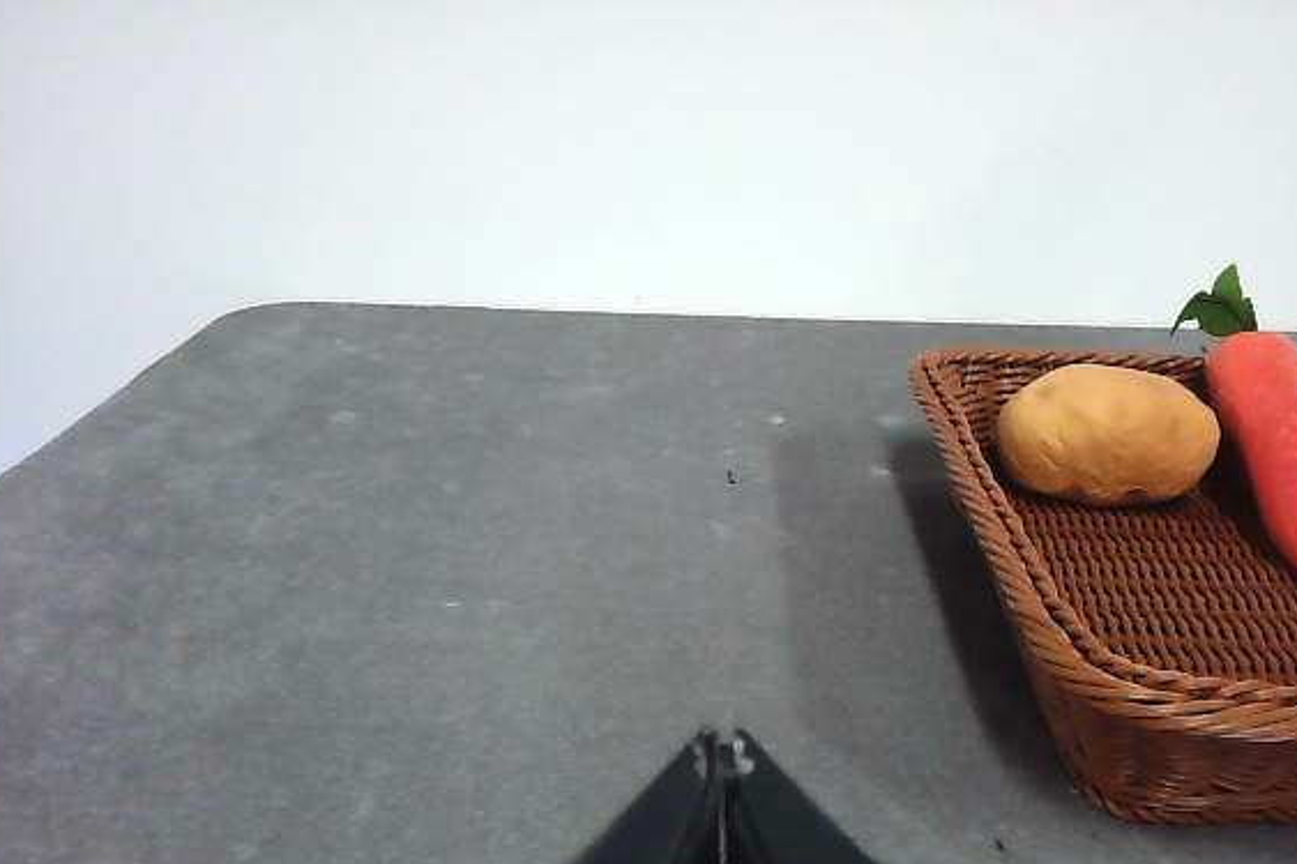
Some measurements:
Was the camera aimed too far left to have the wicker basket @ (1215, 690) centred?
Yes
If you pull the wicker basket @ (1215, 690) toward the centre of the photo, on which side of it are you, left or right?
Left
